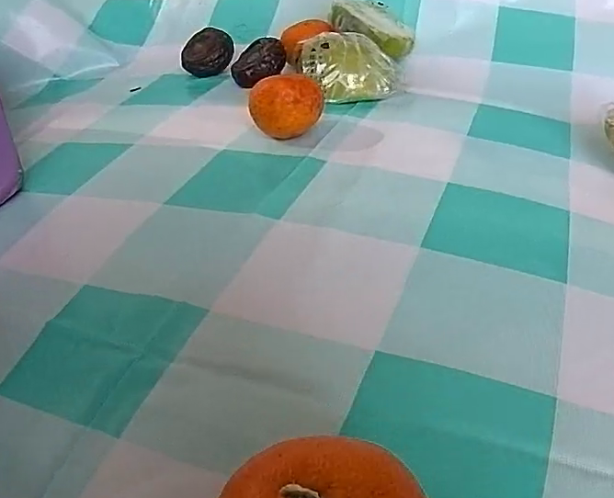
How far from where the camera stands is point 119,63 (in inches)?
18.02

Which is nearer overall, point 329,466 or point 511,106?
point 329,466

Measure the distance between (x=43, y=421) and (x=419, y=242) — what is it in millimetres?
148

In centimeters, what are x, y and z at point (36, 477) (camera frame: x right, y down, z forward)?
(-7.8, 6.0, 13.8)

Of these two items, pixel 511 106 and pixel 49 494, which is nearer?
pixel 49 494

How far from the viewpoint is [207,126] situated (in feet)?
1.057

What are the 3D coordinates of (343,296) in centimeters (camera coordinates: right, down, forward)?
(1.2, 1.6, 19.2)

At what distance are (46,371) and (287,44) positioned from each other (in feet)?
0.947

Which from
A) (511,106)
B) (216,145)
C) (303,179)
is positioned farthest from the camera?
(511,106)

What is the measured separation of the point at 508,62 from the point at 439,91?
0.203 ft

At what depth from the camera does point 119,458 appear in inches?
5.60

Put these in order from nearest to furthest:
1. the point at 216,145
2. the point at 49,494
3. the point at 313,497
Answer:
the point at 313,497, the point at 49,494, the point at 216,145

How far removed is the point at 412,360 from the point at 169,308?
0.277ft

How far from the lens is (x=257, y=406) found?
0.155 meters

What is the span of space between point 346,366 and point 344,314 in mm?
23

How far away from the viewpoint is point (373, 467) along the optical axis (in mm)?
98

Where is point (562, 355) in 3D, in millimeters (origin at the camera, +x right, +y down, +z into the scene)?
(82, 31, 166)

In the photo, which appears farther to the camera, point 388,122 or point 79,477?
point 388,122

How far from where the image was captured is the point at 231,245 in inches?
8.67

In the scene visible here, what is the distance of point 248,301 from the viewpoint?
0.192 metres

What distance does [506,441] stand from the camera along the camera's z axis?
0.462ft

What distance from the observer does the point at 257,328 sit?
18.1cm

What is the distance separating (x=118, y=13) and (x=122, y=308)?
389 mm
